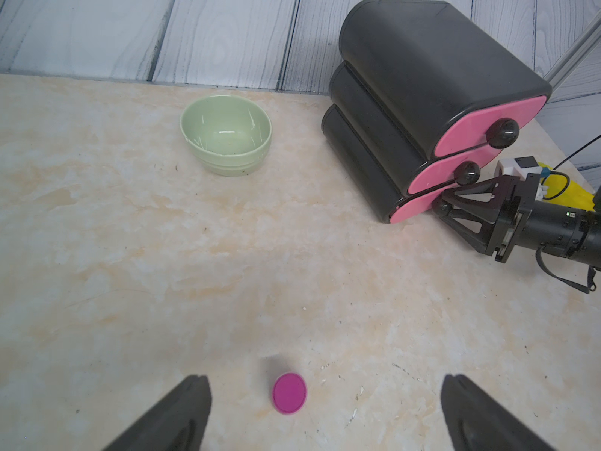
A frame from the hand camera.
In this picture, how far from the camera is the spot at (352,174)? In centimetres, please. 38.4 cm.
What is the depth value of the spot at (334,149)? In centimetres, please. Roughly 40.7 cm from the viewpoint.
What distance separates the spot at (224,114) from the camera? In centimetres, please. Maybe 36.8 cm.
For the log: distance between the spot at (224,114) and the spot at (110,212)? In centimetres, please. Roughly 18.5 cm.
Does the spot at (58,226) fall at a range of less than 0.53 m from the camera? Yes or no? yes
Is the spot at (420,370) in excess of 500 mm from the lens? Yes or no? no
